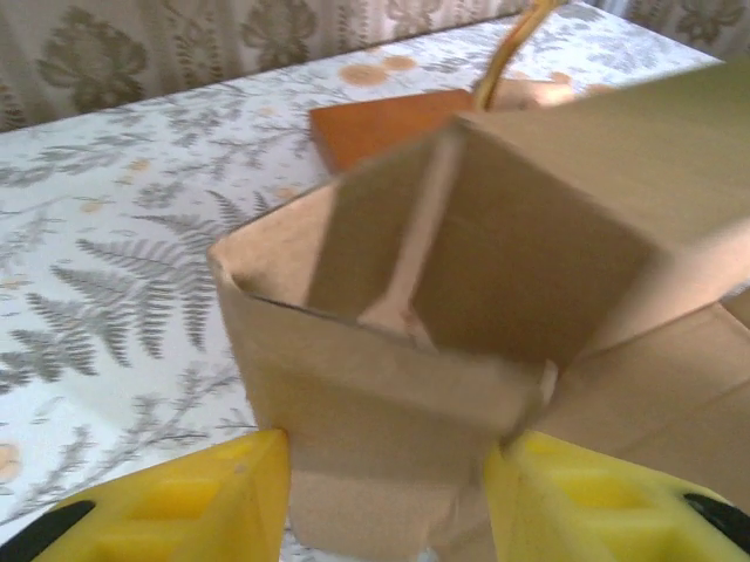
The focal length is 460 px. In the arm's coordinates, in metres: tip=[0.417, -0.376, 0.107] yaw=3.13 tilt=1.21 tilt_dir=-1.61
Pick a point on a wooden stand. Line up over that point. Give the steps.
Wooden stand: pixel (375, 123)
Going straight down, the gripper lands at: (387, 448)
Offset right in the picture ≈ 0.000 m
Offset up in the picture ≈ 0.239 m
Picture right, in the arm's axes = (cos(yaw), sin(yaw)) = (cos(3.13), sin(3.13)) = (-1.000, 0.012)
Picture up, in the arm's axes = (-sin(yaw), cos(yaw)) = (-0.012, -1.000)
Move = offset right · picture right + offset up · picture up = 0.000 · (-1.000, 0.012) + 0.239 · (-0.012, -1.000) = (-0.003, -0.239) m
Goal = tip + move = (0.417, -0.376) + (-0.003, -0.239) = (0.414, -0.615) m
Length of the move = √((-0.003)² + (-0.239)²) = 0.239 m
Already lined up (within 0.02 m)? 0.239 ≥ 0.02, so no
